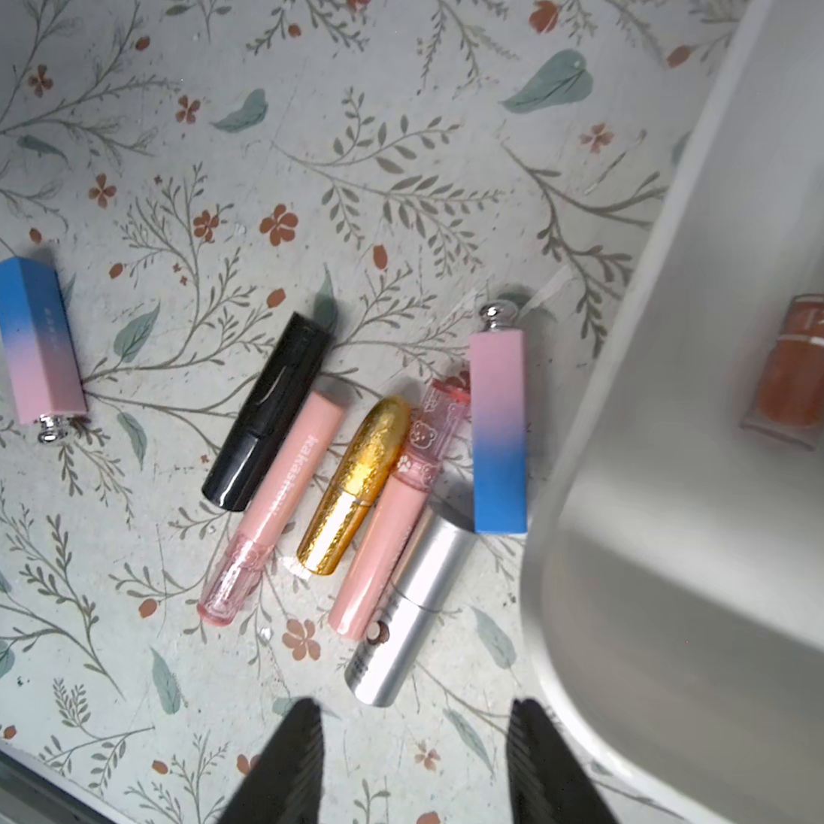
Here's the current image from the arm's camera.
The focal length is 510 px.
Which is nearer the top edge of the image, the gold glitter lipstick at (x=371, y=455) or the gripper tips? the gold glitter lipstick at (x=371, y=455)
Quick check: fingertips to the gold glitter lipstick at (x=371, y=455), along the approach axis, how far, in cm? 12
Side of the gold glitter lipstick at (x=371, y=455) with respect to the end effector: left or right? left
